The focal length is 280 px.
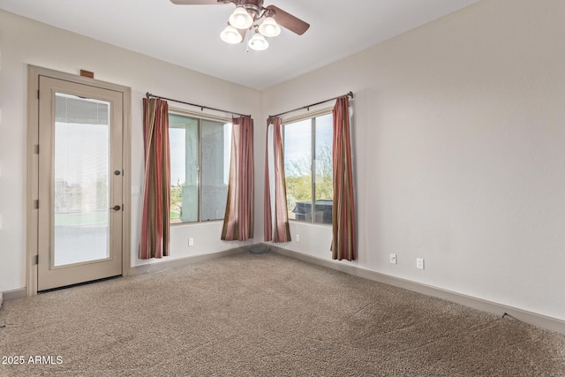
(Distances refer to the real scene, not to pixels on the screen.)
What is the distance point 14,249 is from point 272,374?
299cm

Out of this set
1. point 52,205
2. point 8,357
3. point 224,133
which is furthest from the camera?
point 224,133

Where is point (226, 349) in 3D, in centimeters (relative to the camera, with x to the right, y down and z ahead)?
(-41, 117, 204)

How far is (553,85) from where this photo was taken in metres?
2.29

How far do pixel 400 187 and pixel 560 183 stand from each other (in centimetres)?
133

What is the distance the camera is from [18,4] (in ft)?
9.10

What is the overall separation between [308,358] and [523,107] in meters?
2.72

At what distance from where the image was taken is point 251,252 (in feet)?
16.0

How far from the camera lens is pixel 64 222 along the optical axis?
322cm

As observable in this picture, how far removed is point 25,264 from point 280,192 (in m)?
3.27

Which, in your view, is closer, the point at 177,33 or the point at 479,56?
the point at 479,56

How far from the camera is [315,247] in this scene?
429cm

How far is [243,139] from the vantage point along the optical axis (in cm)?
482

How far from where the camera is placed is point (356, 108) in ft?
12.1

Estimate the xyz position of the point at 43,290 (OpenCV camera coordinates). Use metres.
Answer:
(-2.63, 1.13, 3.09)

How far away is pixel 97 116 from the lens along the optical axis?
343 cm

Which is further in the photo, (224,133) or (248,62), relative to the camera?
(224,133)

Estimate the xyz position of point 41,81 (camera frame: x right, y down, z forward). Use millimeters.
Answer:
(-2620, -1159, 3043)

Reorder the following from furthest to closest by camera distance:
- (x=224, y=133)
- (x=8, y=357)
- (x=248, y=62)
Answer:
(x=224, y=133) → (x=248, y=62) → (x=8, y=357)

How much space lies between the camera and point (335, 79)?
156 inches

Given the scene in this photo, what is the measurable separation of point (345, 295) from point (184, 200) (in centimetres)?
273

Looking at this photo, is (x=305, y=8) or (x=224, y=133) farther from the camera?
(x=224, y=133)

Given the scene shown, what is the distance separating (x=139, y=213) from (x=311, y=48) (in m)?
3.15
